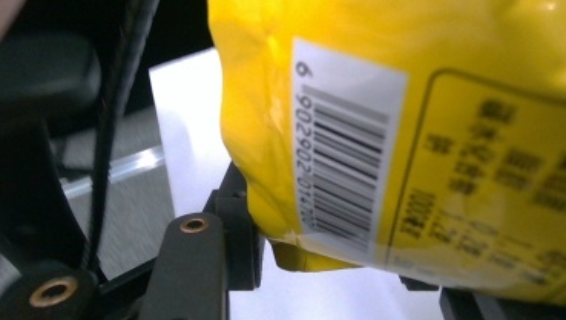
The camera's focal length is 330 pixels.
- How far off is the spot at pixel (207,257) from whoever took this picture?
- 6.5 centimetres
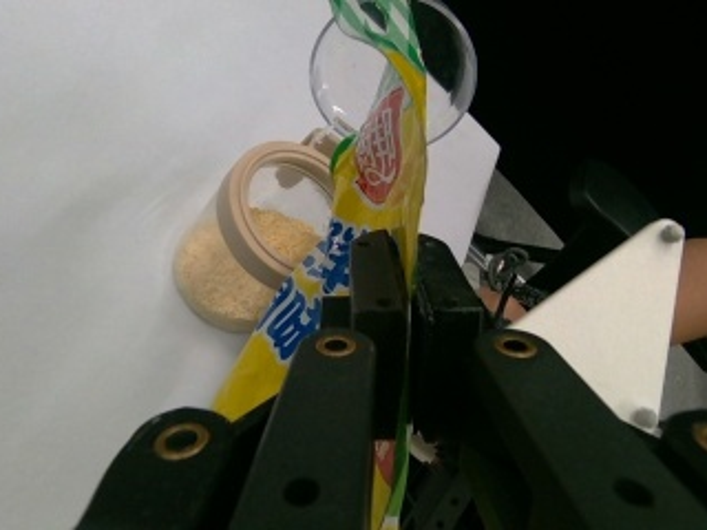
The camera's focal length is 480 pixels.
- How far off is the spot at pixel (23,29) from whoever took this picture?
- 28.5 centimetres
